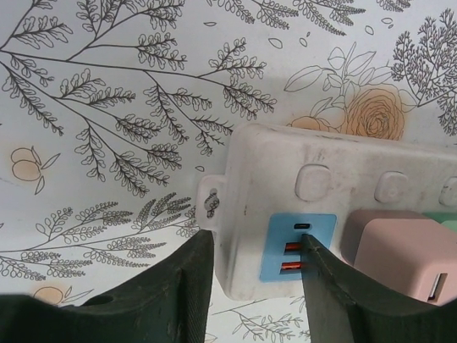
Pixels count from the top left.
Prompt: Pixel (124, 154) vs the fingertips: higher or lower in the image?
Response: higher

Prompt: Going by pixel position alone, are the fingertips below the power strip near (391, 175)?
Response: yes

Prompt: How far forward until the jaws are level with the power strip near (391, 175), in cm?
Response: roughly 2.2 centimeters

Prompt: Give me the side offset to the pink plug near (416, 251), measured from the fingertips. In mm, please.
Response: right: 59 millimeters

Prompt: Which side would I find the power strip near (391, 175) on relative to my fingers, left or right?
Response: right

